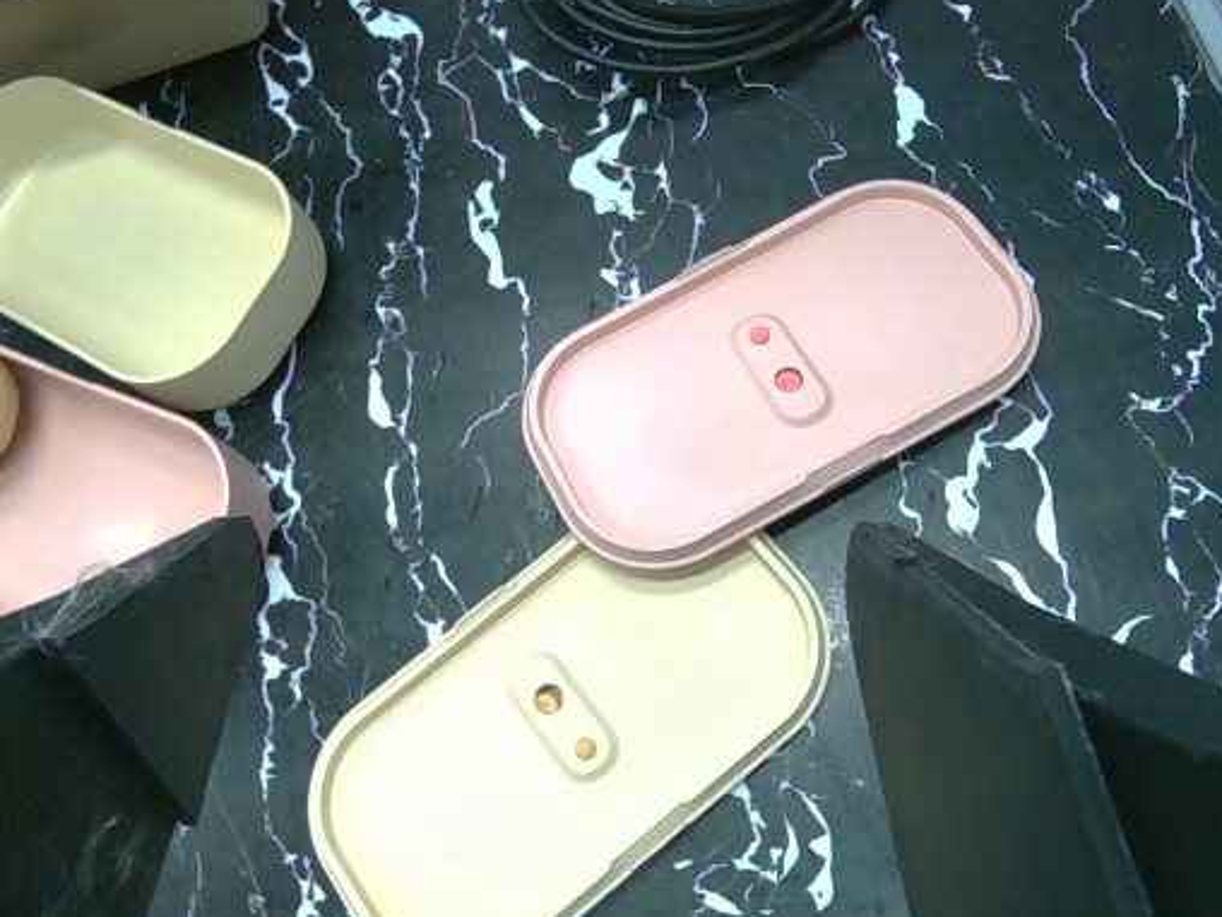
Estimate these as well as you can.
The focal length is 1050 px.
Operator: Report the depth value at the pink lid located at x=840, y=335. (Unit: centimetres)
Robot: 38.4 cm, roughly.
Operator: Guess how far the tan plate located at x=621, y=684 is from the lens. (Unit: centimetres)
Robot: The tan plate located at x=621, y=684 sits about 35.9 cm away.
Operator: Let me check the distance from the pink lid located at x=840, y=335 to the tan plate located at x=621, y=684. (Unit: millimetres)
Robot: That's roughly 149 mm.
